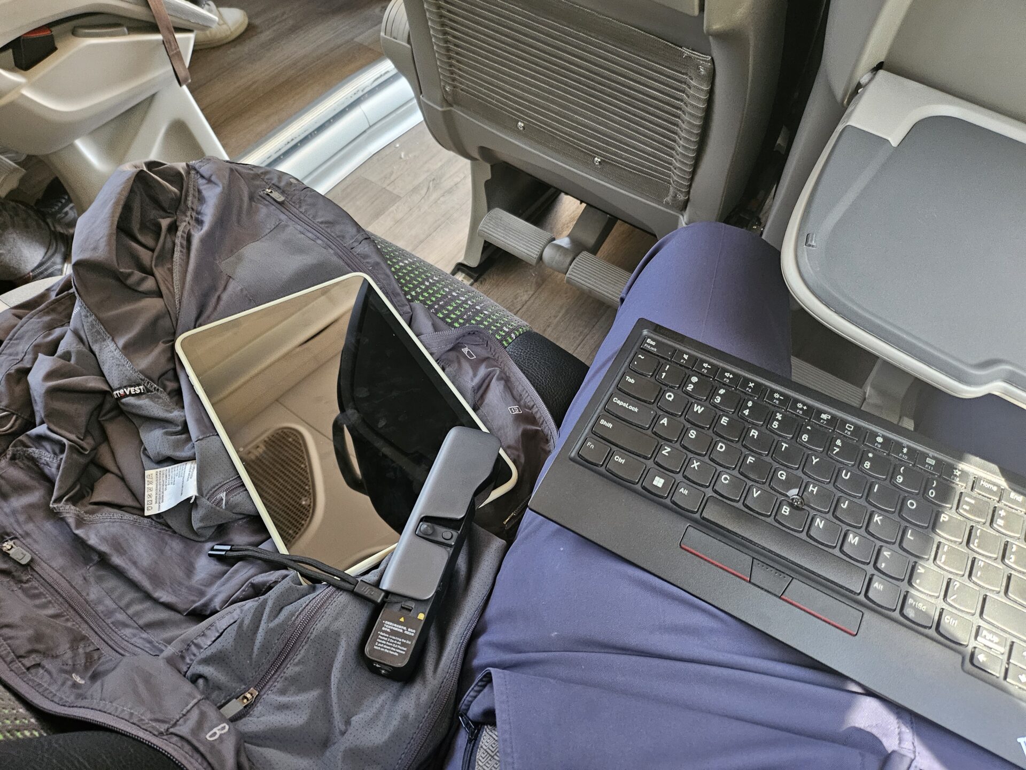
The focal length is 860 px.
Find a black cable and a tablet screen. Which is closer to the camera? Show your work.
Black cable: at (304, 570), depth ≈ 51.0 cm
Tablet screen: at (328, 414), depth ≈ 60.0 cm
Comparison: 51.0 < 60.0
Closer: black cable
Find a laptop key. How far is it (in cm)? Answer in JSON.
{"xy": [784, 545], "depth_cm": 42.5}
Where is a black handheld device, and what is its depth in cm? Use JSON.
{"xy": [429, 551], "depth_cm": 49.7}
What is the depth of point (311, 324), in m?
0.629
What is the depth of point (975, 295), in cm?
41.0
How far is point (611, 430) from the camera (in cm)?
45.2
